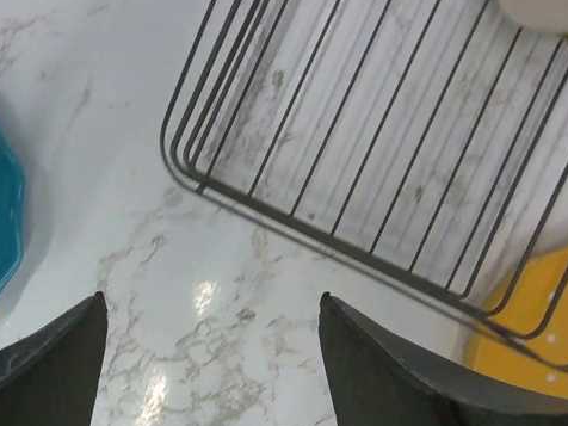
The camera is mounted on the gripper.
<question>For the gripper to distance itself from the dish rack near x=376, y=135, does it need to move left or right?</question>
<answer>left</answer>
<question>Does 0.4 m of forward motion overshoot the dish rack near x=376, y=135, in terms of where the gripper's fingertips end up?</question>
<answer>yes</answer>
